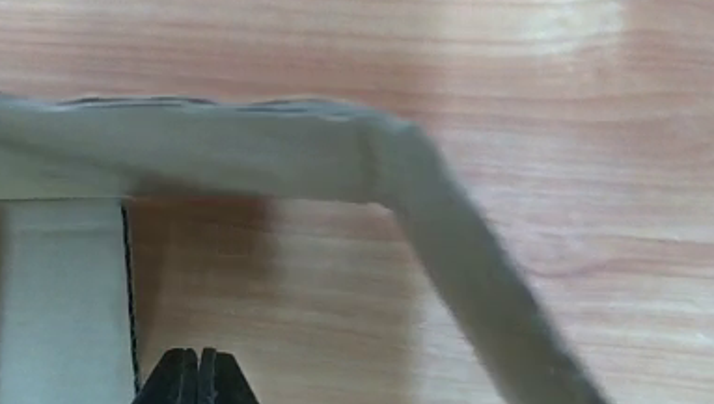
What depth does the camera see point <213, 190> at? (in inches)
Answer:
6.3 in
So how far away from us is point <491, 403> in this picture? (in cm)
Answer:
16.3 cm
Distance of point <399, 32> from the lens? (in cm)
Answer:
16.0 cm
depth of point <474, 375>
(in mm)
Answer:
163 mm
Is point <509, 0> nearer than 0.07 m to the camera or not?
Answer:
no
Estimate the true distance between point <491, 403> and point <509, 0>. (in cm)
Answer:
7.7 cm
